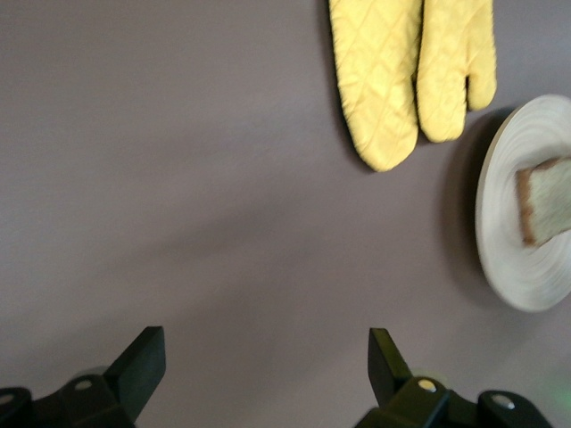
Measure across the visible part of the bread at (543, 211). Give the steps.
True span ≈ 12.1 cm
Opposite edges: (543, 162), (543, 242)
Span in the image = 242 - 162 = 80 px
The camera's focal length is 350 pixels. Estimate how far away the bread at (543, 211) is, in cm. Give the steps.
Distance = focal length × true span / span in the image = 350 × 12.1 / 80 = 52.9 cm
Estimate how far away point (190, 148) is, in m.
0.297
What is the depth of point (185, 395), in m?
0.310
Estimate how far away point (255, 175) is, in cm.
32.6
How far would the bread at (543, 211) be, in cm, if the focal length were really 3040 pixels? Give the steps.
Distance = focal length × true span / span in the image = 3040 × 12.1 / 80 = 459.8 cm
